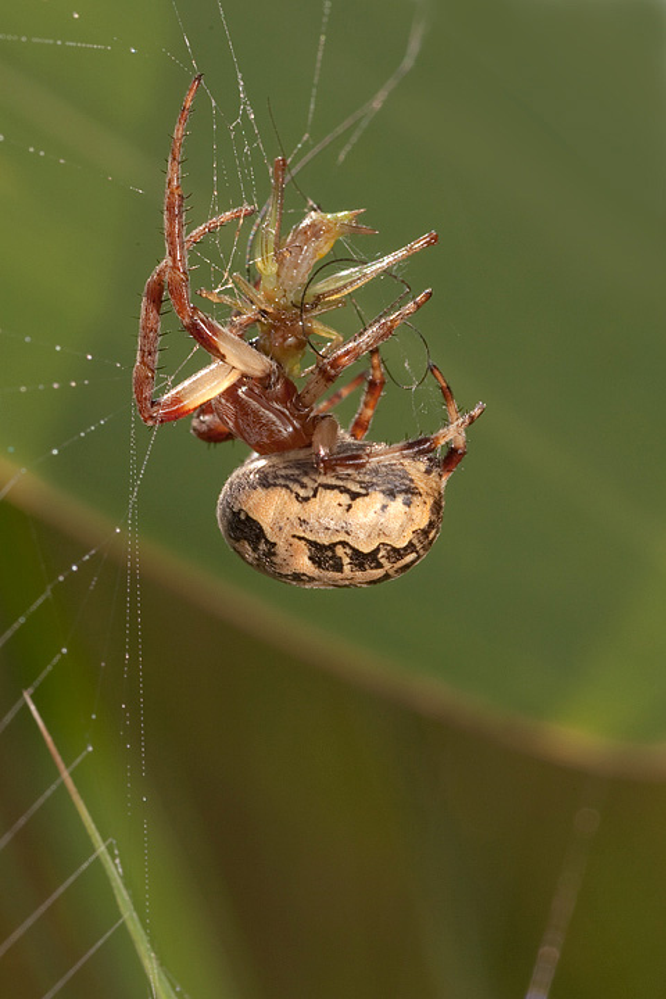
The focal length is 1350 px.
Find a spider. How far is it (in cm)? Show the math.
Position in the image: (287, 425)
Edge pixels: (188, 92), (375, 579)
Span in pixels = sqrt((375 - 188)^2 + (579 - 92)^2) = 522 px
True span: about 1.9 cm
Depth = focal length * true span / span in pixels = 1350 * 1.9 / 522 = 4.9 cm
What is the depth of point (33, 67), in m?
0.04
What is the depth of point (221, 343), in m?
0.05
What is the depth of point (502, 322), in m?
0.06
